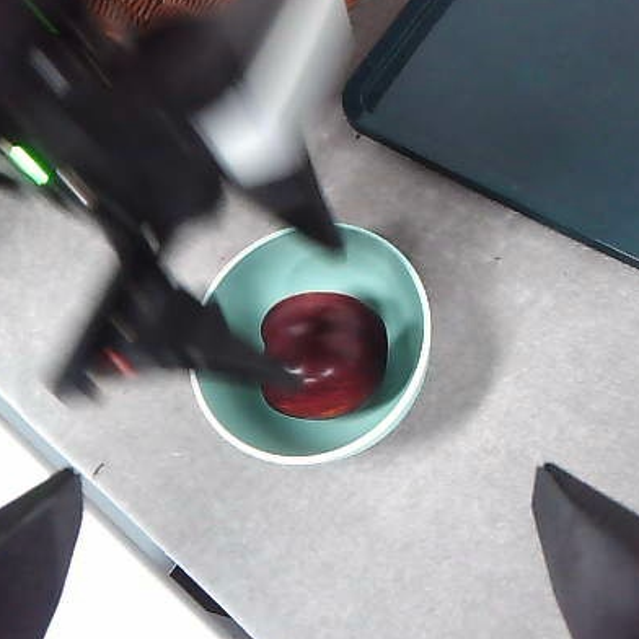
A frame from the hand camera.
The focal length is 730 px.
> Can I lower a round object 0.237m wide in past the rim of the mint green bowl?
No.
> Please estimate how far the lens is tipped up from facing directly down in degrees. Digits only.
27
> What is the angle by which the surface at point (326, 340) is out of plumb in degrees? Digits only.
75
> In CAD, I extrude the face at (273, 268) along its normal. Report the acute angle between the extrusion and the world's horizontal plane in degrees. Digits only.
16
